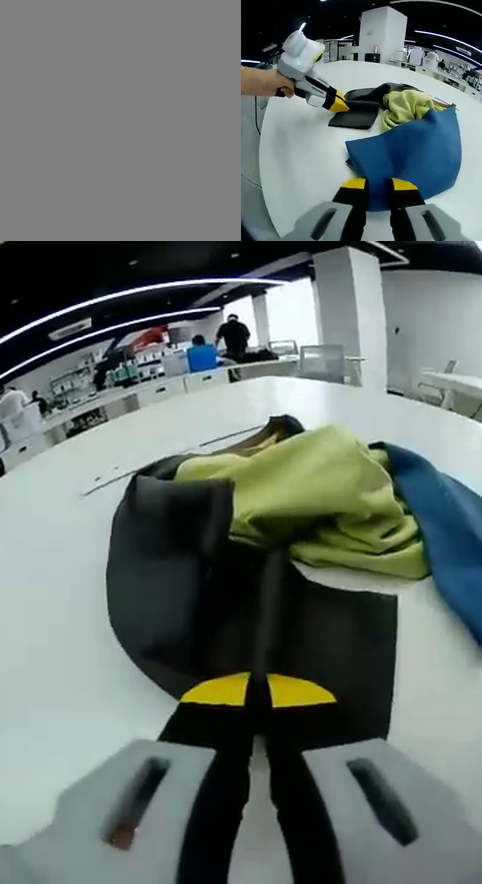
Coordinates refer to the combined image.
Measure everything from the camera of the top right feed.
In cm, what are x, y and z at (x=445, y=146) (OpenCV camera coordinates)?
(11.4, 3.4, 11.0)

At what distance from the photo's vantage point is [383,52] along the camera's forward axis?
2.215 meters

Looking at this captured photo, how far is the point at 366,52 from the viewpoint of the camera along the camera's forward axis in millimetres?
2529

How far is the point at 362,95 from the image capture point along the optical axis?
0.278 metres

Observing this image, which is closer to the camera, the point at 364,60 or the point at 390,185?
the point at 390,185

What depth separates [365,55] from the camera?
239.4 cm

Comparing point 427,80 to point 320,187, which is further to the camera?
point 427,80

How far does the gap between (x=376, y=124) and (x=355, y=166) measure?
0.328ft

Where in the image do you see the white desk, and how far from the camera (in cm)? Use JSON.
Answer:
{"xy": [302, 150], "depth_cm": 15.1}

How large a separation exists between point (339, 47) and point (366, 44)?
370.1 centimetres

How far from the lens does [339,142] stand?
0.549 feet

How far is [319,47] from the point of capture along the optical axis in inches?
5.06

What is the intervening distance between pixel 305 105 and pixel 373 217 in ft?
1.013

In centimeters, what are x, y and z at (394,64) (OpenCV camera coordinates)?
(87.2, -161.2, 257.1)

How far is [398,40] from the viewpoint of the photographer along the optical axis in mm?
2212

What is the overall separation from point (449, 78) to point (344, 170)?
2.482 meters

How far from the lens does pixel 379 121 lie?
20.9 cm

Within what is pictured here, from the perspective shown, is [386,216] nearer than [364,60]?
Yes

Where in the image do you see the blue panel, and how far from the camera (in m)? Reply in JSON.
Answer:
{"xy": [417, 150], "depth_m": 0.116}
